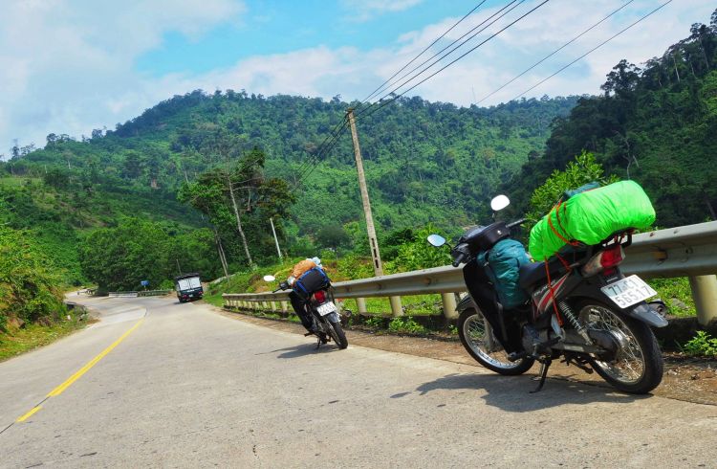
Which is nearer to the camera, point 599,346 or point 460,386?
point 599,346

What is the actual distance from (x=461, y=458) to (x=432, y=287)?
523 centimetres

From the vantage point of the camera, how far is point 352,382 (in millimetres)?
6367

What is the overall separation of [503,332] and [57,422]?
4.79 meters

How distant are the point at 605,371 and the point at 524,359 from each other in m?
1.00

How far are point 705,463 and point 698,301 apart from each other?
2.43 m

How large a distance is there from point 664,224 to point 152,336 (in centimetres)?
5849

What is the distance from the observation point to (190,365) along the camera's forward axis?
9.88 meters

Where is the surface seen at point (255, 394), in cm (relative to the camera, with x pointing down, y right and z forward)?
(173, -111, 644)

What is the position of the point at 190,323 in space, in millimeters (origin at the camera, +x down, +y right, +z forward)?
(3552, -6740, 23984)

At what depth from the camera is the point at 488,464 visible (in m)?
3.30

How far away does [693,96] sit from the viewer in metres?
76.4

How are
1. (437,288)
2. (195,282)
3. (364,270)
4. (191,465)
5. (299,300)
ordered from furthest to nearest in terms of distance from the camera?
(195,282) > (364,270) > (299,300) > (437,288) > (191,465)

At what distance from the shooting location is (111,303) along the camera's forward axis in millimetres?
71875

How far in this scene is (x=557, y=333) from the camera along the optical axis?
4484 mm

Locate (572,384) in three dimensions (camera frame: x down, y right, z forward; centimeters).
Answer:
(119, 170, 476)

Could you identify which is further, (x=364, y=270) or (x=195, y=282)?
(x=195, y=282)

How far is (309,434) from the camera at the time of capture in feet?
14.9

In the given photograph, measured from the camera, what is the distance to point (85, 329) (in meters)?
31.6

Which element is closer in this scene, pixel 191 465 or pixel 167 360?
pixel 191 465

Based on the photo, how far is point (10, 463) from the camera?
4.89 meters

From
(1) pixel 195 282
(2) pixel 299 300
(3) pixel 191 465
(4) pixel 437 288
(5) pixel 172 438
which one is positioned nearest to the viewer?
(3) pixel 191 465

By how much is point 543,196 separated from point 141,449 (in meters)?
36.4
